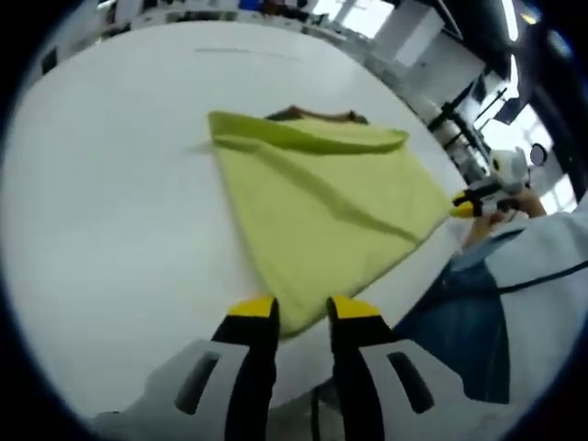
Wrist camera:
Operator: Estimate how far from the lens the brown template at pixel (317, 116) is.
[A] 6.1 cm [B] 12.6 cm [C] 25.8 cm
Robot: [C] 25.8 cm
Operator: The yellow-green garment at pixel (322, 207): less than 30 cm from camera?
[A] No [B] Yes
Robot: [B] Yes
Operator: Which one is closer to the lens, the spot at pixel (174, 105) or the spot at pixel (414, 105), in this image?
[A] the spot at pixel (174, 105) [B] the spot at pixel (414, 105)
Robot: [A] the spot at pixel (174, 105)
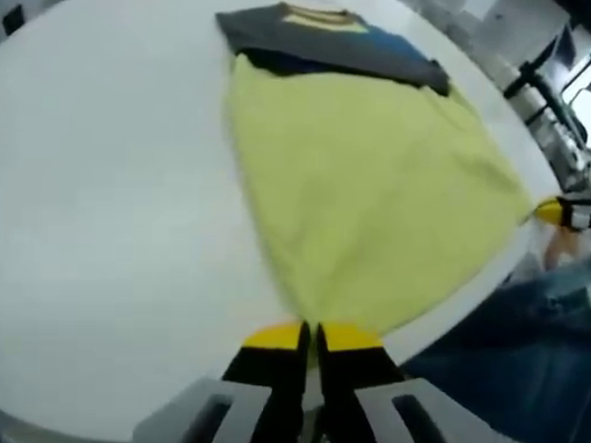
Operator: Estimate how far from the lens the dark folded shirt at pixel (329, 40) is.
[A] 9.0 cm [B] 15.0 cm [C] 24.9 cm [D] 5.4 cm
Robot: [C] 24.9 cm
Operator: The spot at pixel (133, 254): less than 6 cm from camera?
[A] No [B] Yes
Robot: [A] No
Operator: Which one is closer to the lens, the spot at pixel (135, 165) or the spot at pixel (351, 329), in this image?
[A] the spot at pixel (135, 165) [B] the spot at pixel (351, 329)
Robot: [B] the spot at pixel (351, 329)
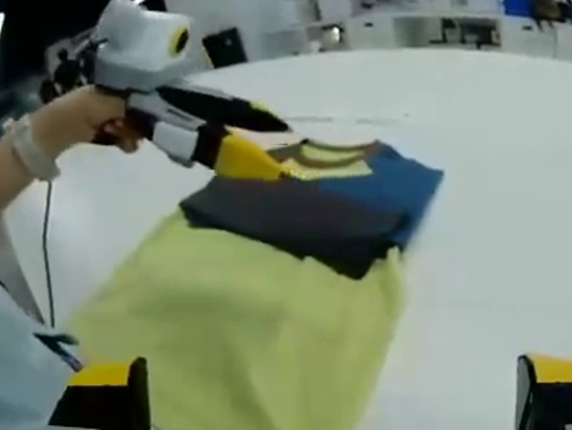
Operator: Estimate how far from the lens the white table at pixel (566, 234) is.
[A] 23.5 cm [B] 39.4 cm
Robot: [A] 23.5 cm
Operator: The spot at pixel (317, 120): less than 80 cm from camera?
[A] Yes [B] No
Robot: [A] Yes
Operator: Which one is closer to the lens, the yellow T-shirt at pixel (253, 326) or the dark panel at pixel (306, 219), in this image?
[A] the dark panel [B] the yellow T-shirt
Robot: [B] the yellow T-shirt
